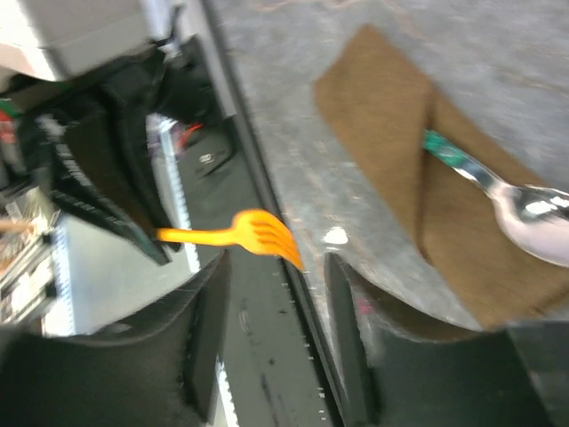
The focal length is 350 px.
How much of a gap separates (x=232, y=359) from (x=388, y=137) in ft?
0.907

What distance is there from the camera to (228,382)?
375 millimetres

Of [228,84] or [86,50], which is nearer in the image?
[86,50]

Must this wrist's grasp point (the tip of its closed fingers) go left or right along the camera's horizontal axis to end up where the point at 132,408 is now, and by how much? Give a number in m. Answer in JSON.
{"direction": "left", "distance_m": 0.024}

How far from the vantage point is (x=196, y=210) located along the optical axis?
435mm

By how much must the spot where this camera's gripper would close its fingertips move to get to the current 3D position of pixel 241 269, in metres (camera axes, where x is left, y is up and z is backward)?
(0.043, -0.040, -0.232)

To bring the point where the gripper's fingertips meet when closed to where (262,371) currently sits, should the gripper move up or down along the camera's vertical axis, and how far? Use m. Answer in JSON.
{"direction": "down", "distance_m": 0.138}

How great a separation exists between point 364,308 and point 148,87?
0.461ft

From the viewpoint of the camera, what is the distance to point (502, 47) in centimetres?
25.2

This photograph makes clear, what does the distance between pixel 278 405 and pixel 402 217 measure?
8.62 inches

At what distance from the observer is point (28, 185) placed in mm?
192

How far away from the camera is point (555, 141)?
22.8 centimetres

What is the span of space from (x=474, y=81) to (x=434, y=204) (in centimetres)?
10.1

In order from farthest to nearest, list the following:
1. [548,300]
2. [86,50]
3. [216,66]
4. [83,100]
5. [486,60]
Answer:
[216,66] > [486,60] > [548,300] > [83,100] > [86,50]

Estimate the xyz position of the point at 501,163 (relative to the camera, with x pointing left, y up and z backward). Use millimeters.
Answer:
(-149, 35, -234)

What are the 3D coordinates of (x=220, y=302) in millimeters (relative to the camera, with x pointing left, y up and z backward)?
(23, -33, -129)

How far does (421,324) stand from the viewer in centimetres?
7.7

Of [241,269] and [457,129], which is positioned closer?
[457,129]

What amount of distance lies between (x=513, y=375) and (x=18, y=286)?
38.24 inches

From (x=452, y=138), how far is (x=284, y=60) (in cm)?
20.9

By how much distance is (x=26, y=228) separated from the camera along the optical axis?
2.505 feet

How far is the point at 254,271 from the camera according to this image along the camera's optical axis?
37.1cm

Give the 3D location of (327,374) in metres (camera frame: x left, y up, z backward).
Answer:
(-0.040, -0.145, -0.312)

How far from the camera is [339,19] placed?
0.341m

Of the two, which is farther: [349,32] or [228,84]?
[228,84]

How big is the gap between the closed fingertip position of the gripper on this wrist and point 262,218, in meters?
0.027

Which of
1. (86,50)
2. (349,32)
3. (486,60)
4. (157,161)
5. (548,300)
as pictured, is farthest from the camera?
(157,161)
